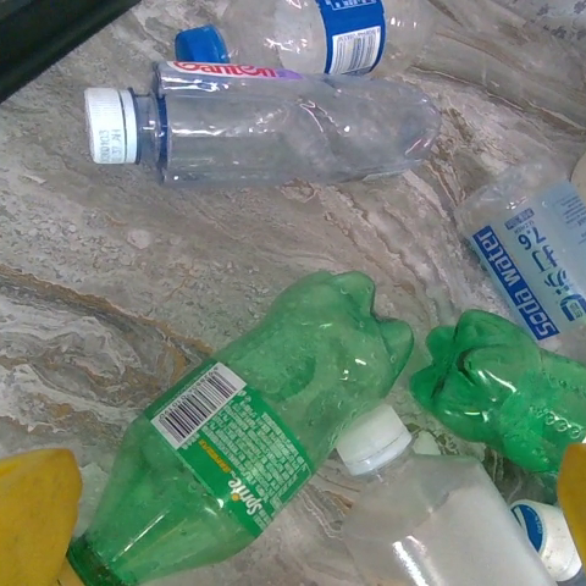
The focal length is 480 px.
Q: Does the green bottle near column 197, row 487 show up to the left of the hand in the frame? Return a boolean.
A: true
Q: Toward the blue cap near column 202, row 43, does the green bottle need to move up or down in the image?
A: up
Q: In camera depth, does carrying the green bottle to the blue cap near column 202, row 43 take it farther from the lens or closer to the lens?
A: farther
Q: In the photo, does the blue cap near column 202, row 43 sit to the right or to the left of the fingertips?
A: left
